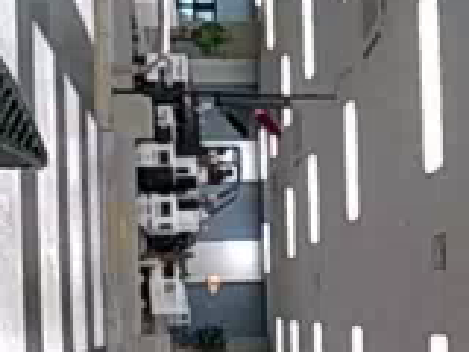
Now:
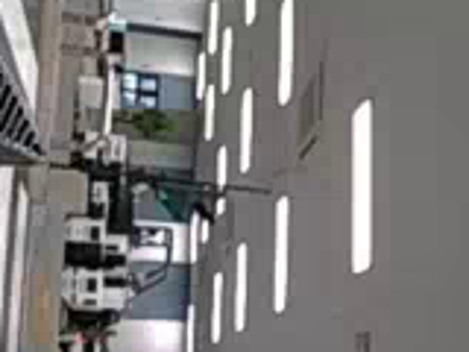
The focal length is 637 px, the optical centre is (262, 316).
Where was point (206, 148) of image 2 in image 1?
[268, 57]
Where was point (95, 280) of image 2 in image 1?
[168, 204]
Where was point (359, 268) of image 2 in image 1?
[430, 168]
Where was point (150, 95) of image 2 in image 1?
[208, 7]
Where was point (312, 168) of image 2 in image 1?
[377, 67]
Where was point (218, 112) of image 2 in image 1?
[278, 18]
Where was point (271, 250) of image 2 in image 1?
[340, 158]
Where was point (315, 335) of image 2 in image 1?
[389, 241]
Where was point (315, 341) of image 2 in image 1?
[390, 247]
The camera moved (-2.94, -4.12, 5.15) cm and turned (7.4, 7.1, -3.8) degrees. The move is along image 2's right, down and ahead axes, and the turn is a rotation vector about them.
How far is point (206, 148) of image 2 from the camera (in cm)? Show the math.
In image 1: (268, 57)
Lens distortion: small
Corrected for the turn = (268, 57) rotated by (-7.4, -7.1, 3.8) degrees = (204, 146)
Shift in x = 204 − 206 = -2 px, too small to triangulate
Depth by eye ≈ 941.2 cm
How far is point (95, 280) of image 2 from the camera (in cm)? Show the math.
In image 1: (168, 204)
Lens distortion: small
Corrected for the turn = (168, 204) rotated by (-7.4, -7.1, 3.8) degrees = (93, 277)
Shift in y = 277 − 280 = -3 px, too small to triangulate
Depth by eye ≈ 817.5 cm
